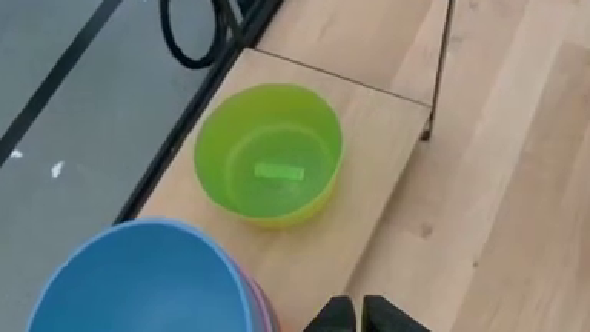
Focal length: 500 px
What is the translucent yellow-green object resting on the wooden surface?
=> A bowl
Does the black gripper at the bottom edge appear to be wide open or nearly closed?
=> Nearly closed
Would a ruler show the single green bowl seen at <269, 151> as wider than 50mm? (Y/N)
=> Y
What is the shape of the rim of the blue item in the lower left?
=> Round
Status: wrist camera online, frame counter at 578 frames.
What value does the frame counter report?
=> 578 frames
